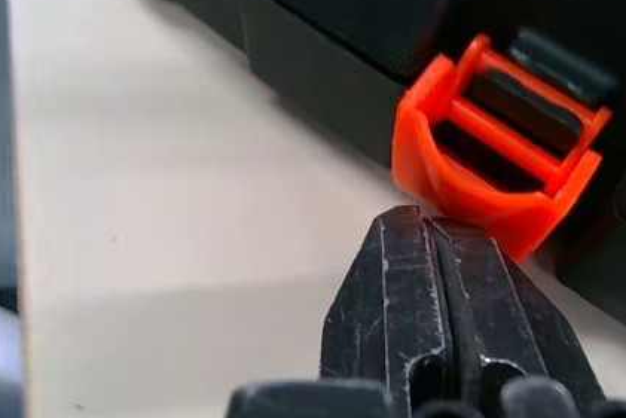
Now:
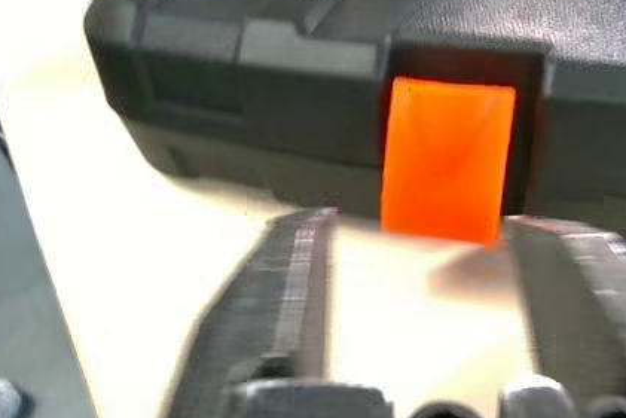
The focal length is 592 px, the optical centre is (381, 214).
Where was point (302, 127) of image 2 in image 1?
out of view
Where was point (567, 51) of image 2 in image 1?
out of view
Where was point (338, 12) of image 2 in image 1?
out of view
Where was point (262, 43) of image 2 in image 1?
out of view
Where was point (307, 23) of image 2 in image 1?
out of view
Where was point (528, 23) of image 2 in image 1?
out of view
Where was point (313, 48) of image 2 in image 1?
out of view
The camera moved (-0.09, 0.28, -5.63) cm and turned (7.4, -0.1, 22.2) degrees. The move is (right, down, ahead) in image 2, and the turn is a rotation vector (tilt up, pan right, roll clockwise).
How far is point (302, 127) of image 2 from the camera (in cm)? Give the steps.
Same point in image 1: out of view, so can't triangulate
Depth ≈ 15.1 cm
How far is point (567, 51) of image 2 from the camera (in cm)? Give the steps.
Same point in image 1: out of view, so can't triangulate
Depth ≈ 13.1 cm
